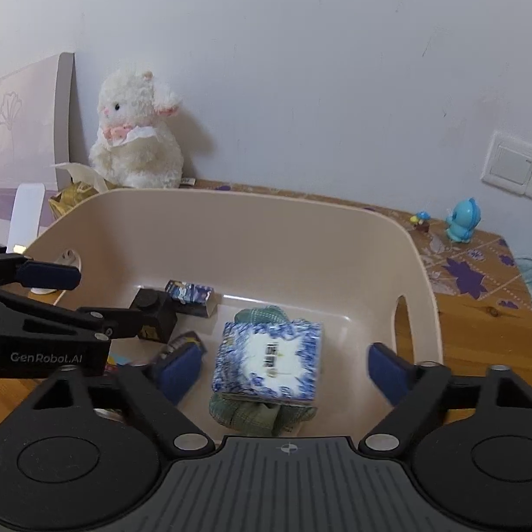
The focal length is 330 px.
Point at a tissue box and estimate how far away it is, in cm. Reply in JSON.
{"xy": [263, 362], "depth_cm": 17.8}
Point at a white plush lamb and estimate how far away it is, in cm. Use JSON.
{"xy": [135, 150], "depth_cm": 41.6}
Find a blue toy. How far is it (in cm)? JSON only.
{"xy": [464, 219], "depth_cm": 42.7}
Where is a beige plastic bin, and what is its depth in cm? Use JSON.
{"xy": [335, 266], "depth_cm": 28.5}
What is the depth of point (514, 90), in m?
0.341
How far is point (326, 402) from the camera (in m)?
0.248
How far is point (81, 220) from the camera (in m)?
0.257
